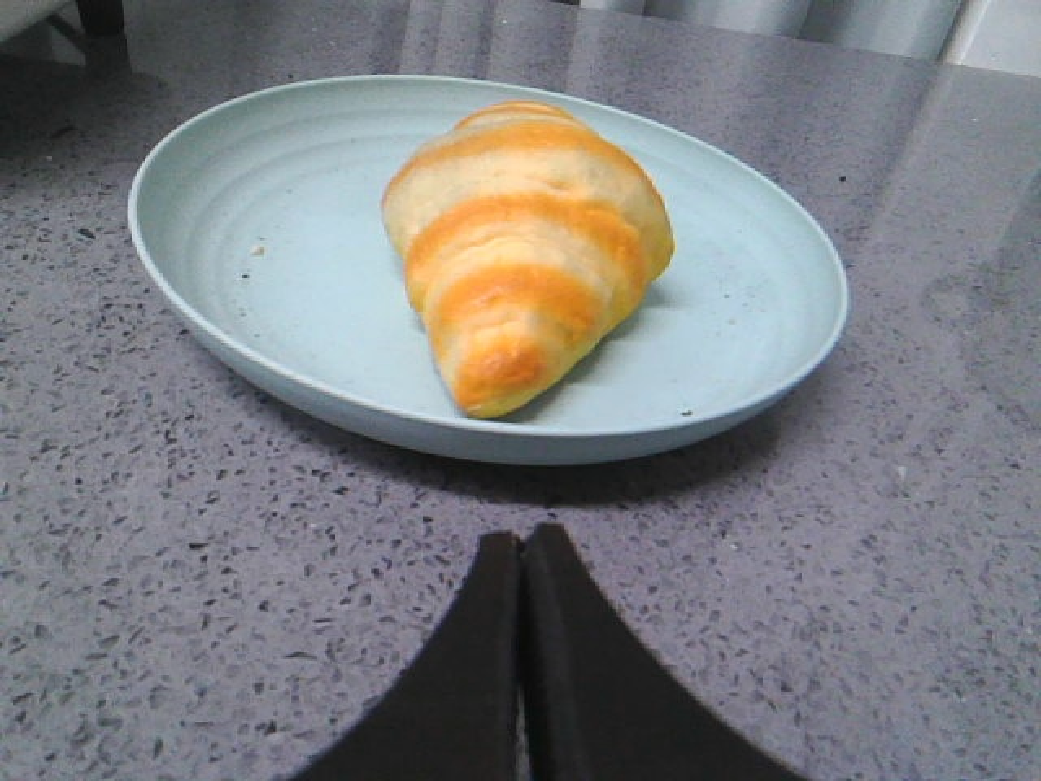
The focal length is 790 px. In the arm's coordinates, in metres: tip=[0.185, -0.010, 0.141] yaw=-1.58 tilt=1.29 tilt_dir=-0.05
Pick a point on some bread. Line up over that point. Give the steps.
Bread: at (529, 228)
Going straight down, the gripper lands at: (502, 737)
Error right in the picture ≈ 0.003 m
Error up in the picture ≈ 0.114 m
Picture right, in the arm's axes = (cos(yaw), sin(yaw)) = (cos(-1.58), sin(-1.58)) = (-0.009, -1.000)
Picture up, in the arm's axes = (-sin(yaw), cos(yaw)) = (1.000, -0.009)
Move = error right × picture right + error up × picture up = 0.003 × (-0.009, -1.000) + 0.114 × (1.000, -0.009) = (0.114, -0.004) m
New position = tip + move = (0.185, -0.010) + (0.114, -0.004) = (0.299, -0.014) m
Distance to move = √(0.114² + (-0.004)²) = 0.114 m
Lined up to begin with (within 0.02 m)? 0.114 ≥ 0.02, so no
